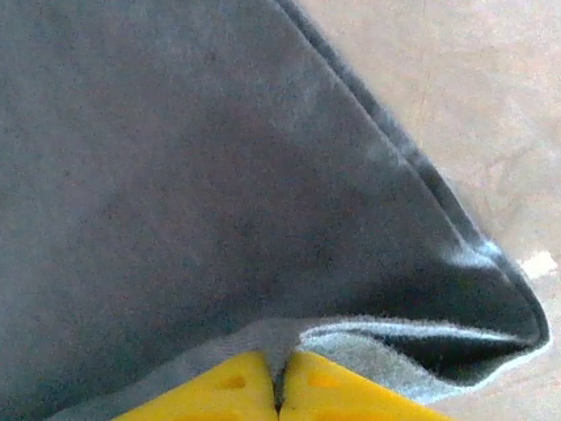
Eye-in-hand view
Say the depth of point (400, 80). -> 13 cm
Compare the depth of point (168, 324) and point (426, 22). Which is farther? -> point (168, 324)
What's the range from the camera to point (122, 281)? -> 18 cm
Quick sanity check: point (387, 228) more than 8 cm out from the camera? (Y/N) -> Y
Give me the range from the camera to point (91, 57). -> 15 cm
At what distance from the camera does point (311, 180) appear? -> 15 cm
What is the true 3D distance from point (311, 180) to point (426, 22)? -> 5 cm
